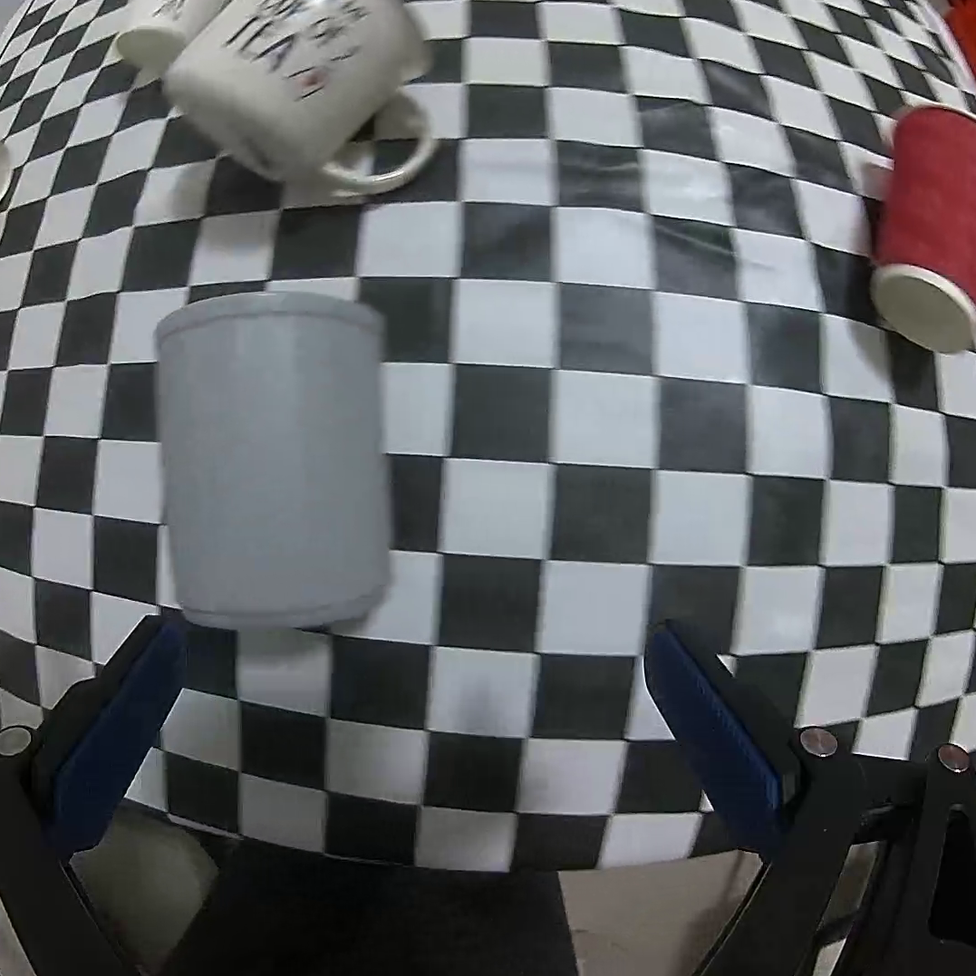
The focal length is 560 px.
- Compare the depth of the grey mug at pixel (274, 473) and the checkered table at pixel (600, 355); which is closer to the camera?
[1] the grey mug [2] the checkered table
- [1]
- From this vantage point, how far off is the large white mug at pixel (301, 65)?
[1] 12.5 inches [2] 6.9 inches
- [2]
- What's the grasp width for the grey mug at pixel (274, 473)?
[1] 5.4 inches [2] 3.0 inches
- [2]
